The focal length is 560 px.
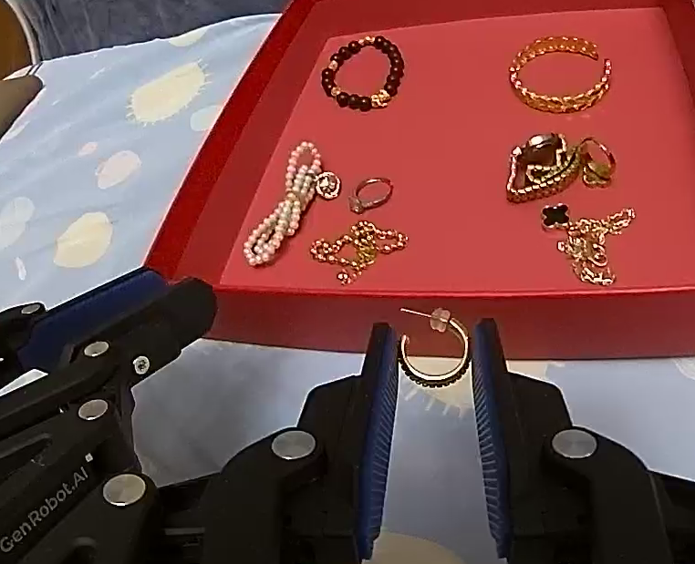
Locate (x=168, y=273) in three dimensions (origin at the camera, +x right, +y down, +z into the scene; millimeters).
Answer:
(-81, -2, 244)

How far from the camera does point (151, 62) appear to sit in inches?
17.13

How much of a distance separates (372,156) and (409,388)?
134 millimetres

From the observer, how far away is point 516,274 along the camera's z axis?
0.740 feet

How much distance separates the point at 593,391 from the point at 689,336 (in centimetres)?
4.1

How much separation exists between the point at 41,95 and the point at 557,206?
1.711 ft

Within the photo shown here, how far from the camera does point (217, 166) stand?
27.5 cm

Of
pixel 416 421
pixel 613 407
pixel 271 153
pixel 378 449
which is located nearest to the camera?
pixel 378 449

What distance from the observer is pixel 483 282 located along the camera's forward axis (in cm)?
22.9

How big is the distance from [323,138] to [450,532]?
0.222 metres

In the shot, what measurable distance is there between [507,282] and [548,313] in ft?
0.187

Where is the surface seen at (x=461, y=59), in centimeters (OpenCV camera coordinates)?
(6.7, -13.3, 31.4)

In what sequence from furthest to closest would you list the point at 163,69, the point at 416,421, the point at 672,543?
the point at 163,69, the point at 416,421, the point at 672,543

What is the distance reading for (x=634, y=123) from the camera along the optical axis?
0.244 meters

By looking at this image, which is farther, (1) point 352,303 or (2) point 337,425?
(1) point 352,303

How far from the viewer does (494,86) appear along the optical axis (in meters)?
0.292

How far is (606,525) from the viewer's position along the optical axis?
0.062m

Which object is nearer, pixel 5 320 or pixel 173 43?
pixel 5 320

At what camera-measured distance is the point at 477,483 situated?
0.614 feet

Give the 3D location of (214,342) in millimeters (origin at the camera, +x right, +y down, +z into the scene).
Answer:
(-62, 29, 259)

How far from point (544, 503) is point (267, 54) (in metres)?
0.297

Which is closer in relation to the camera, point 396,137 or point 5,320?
point 5,320

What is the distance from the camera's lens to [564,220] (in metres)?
0.227
